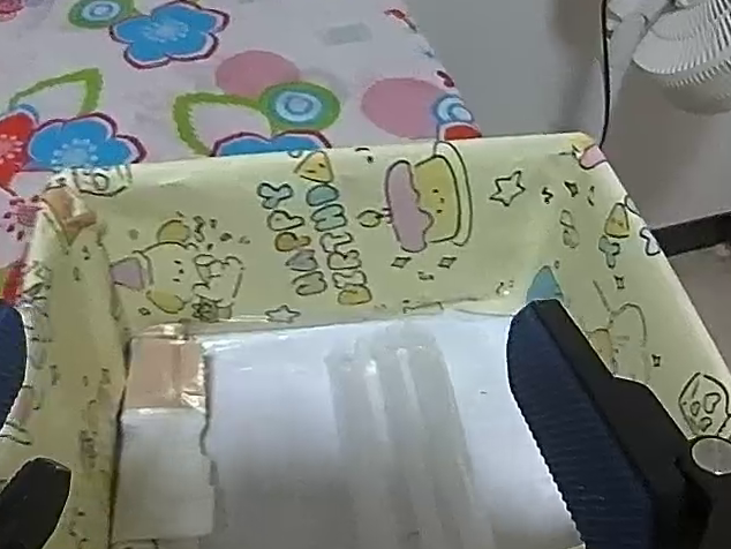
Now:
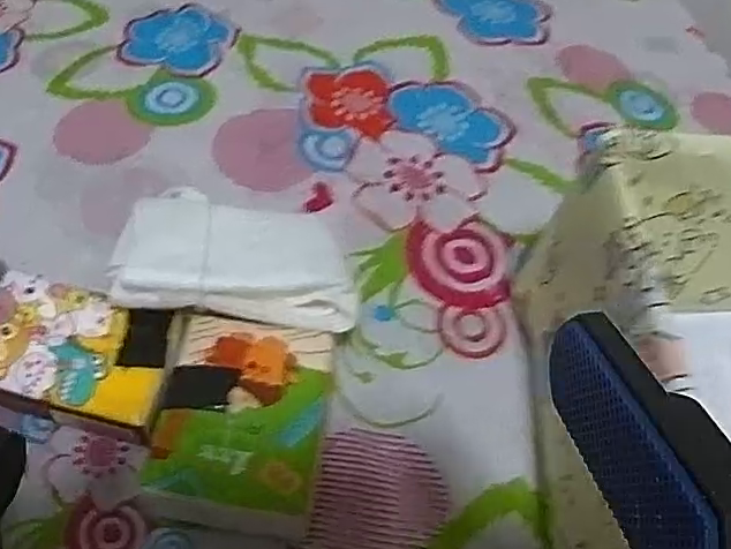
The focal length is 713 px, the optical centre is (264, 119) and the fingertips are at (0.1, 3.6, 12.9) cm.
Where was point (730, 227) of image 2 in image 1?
[250, 249]
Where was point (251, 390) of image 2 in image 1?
out of view
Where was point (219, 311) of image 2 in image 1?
out of view
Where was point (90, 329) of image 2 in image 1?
out of view
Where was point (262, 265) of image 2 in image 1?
out of view
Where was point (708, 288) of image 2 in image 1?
[269, 308]
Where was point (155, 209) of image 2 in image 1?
out of view
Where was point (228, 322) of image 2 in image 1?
out of view
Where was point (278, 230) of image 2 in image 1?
out of view
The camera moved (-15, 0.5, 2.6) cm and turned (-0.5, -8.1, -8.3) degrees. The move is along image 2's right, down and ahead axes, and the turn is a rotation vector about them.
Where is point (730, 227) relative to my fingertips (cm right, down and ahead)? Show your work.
In image 1: (250, 249)
Lens distortion: too large to triangulate
Depth by eye ≈ 22.2 cm
Right of the camera ≈ 17.4 cm
Down from the camera ≈ 4.0 cm
From the fingertips = (right, down, depth) - fingertips = (17.4, 4.0, 22.2) - (0.1, 3.6, 12.9) = (17.3, 0.4, 9.3) cm
Would the fingertips close on that exact spot? no
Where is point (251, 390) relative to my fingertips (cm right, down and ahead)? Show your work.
In image 1: out of view, so can't triangulate
Depth by eye ≈ 22.0 cm
Right of the camera ≈ -0.4 cm
Down from the camera ≈ 8.8 cm
From the fingertips = (right, down, depth) - fingertips = (-0.4, 8.8, 22.0) - (0.1, 3.6, 12.9) = (-0.5, 5.2, 9.1) cm
Would the fingertips close on that exact spot? no
